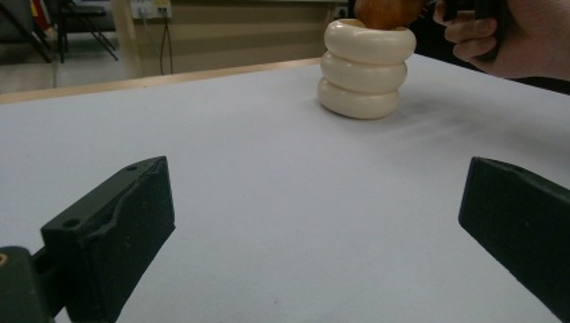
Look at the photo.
From where this photo was taken, how far away is the cream holder at (366, 66) (mm)?
Answer:
318 millimetres
Need the farther of the point at (273, 97) and the point at (19, 18) from the camera.
Answer:
the point at (19, 18)
Depth comparison between the point at (504, 125) and the point at (4, 139): which is farther?
Answer:
the point at (504, 125)
